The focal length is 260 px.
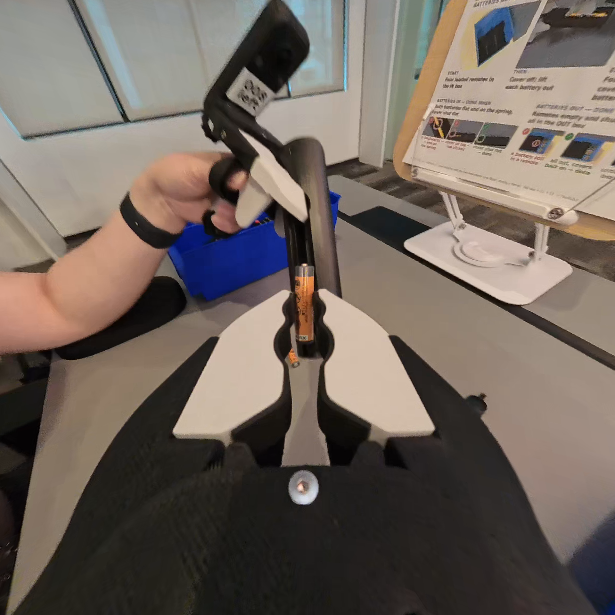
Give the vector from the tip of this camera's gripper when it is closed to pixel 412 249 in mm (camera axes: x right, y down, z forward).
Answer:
(199, -102, 339)

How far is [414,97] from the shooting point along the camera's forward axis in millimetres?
399

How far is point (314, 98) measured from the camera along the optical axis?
2.753 meters

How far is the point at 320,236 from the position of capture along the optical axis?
199mm

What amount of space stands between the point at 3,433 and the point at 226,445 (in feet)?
1.942

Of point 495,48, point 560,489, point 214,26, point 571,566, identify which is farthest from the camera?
point 214,26

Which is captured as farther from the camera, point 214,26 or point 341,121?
point 341,121

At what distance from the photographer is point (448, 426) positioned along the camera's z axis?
0.065m

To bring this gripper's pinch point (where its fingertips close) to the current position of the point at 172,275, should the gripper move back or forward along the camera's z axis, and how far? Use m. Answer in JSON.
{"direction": "forward", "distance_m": 0.347}

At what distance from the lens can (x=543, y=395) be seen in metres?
0.276

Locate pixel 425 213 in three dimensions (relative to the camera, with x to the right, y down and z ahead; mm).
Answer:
(274, -218, 597)

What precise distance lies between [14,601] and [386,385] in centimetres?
33.8

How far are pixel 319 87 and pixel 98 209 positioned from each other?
2.546m

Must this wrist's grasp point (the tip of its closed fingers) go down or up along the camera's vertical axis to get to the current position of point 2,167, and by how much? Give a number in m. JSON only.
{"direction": "up", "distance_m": 0.994}

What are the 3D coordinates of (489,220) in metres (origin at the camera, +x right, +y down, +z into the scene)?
(1.435, -0.686, 2.029)

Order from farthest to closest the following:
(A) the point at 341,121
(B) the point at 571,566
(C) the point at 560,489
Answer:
(A) the point at 341,121
(C) the point at 560,489
(B) the point at 571,566

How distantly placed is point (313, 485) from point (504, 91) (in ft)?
1.492

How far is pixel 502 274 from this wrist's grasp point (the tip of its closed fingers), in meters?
0.419

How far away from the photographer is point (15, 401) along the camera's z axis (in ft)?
1.441

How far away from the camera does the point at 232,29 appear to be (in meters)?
2.187

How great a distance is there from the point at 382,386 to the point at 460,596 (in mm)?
42

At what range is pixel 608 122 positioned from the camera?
24.7 cm

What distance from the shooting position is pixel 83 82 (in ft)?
6.269

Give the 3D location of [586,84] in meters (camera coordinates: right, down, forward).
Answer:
(0.276, -0.222, 0.256)

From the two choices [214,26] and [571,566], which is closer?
[571,566]

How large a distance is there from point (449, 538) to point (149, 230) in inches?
13.14

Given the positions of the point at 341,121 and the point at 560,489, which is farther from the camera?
the point at 341,121
